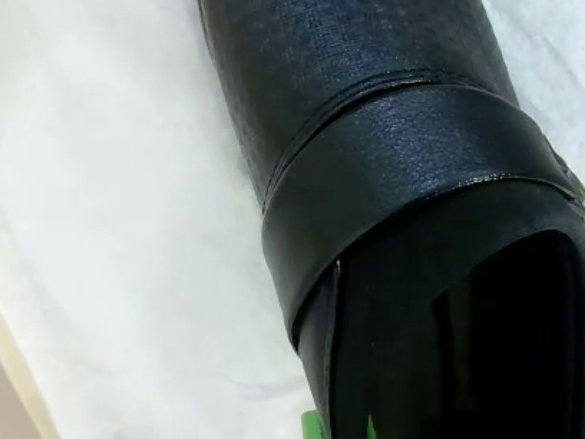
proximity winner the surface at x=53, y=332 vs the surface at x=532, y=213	The surface at x=532, y=213.
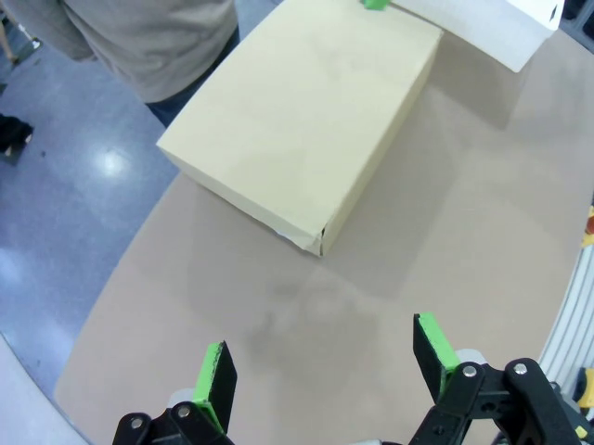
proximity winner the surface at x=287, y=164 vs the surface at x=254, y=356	The surface at x=287, y=164.
